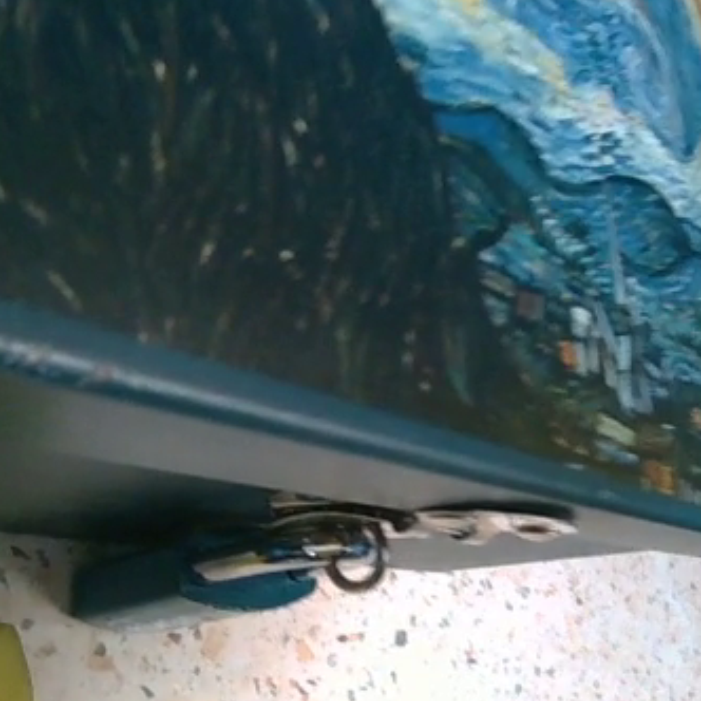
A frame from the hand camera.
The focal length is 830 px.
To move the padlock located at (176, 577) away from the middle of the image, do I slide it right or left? left
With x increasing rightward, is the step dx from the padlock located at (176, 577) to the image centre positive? yes
